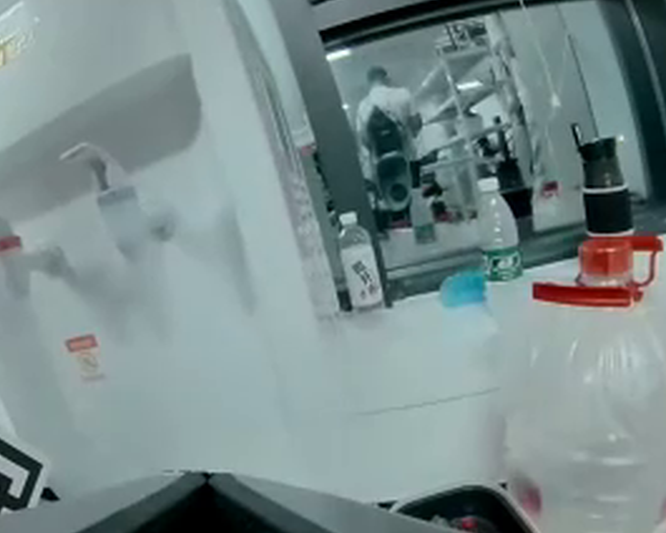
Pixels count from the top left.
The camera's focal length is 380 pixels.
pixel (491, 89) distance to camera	1031 mm
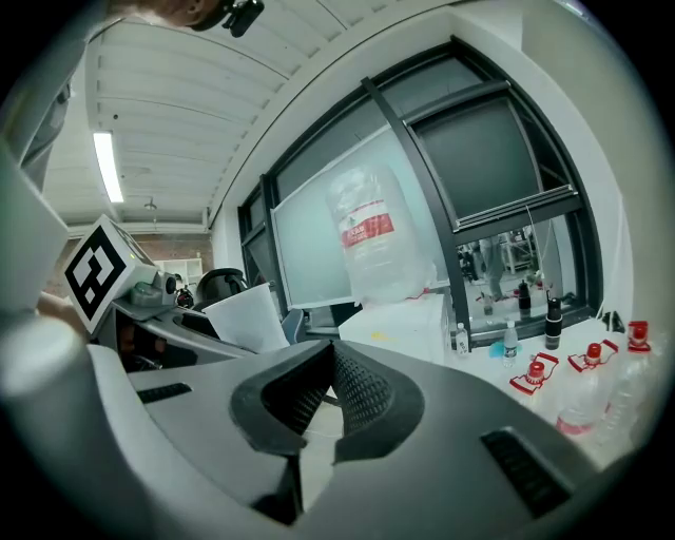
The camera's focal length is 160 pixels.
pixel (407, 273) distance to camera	426 mm
